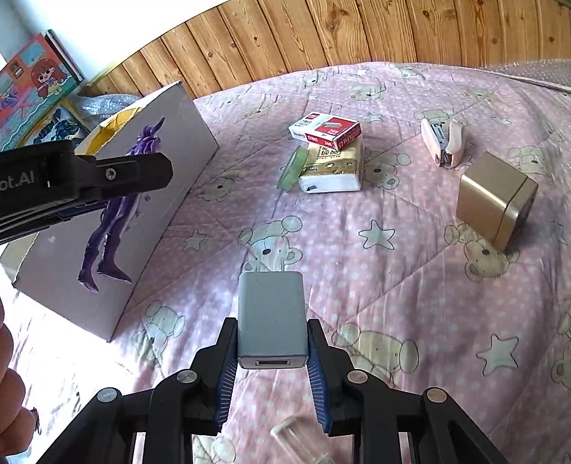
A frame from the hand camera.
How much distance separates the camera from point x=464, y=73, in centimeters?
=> Maybe 32.4 centimeters.
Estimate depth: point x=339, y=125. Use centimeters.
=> It's roughly 23.7 centimeters from the lens.
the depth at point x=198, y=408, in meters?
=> The depth is 0.063 meters.
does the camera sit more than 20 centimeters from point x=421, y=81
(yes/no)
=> yes
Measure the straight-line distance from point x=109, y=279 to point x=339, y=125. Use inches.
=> Close to 10.5 inches.
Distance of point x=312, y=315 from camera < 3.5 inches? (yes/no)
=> no
